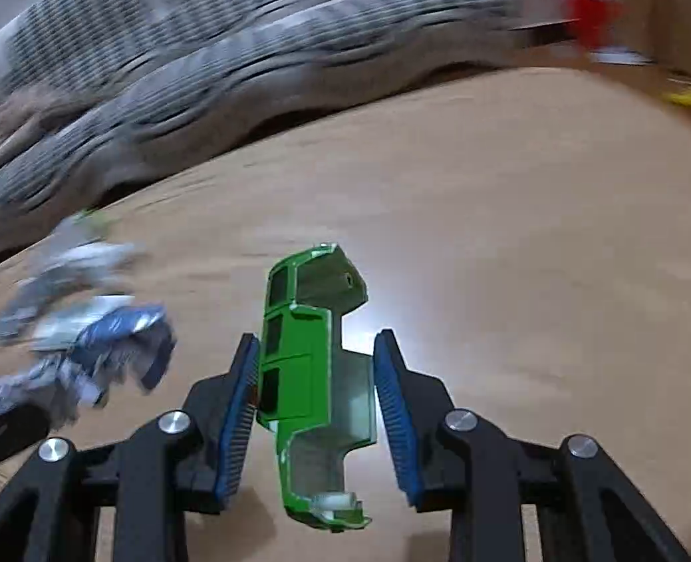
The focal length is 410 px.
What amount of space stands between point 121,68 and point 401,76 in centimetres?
89.7

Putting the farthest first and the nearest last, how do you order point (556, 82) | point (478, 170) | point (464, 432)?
point (556, 82) > point (478, 170) > point (464, 432)

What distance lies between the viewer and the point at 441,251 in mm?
283

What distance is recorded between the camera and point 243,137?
814 mm

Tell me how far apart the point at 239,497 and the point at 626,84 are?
1.83 m

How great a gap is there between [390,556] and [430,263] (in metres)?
0.19

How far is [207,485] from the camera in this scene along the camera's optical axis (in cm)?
6.7

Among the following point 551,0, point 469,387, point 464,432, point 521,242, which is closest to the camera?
point 464,432

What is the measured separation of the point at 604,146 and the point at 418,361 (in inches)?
11.00

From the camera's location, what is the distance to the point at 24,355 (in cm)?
31.3

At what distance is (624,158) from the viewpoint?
298mm

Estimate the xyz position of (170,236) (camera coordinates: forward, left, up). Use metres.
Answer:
(0.384, 0.176, 0.043)

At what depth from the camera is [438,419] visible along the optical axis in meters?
0.09

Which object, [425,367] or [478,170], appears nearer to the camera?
[425,367]

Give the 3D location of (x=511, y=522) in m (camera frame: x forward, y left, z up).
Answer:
(0.055, -0.028, -0.040)

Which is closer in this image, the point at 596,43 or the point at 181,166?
the point at 181,166

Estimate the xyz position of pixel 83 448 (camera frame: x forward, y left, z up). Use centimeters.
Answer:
(23.0, 18.2, -12.4)

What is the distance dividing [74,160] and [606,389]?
978mm

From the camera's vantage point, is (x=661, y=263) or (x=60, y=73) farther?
(x=60, y=73)

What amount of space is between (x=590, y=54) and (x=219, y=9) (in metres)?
1.64

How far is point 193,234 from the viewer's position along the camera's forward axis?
1.231 feet

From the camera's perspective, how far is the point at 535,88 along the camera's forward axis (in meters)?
0.42

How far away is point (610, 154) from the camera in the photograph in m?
0.31
